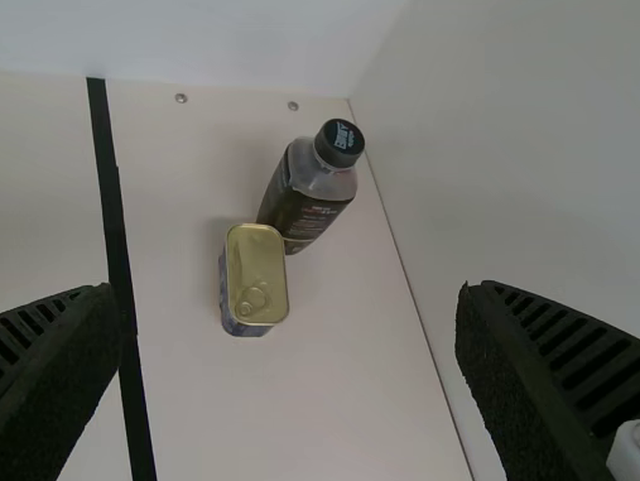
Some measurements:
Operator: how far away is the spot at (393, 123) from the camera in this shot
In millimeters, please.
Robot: 601 mm
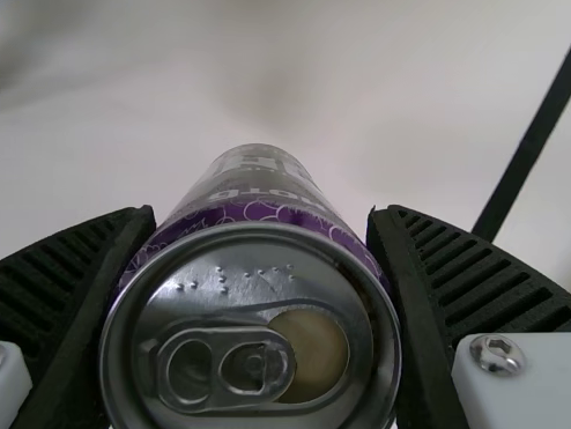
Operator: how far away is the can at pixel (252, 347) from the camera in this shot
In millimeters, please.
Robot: 81 mm
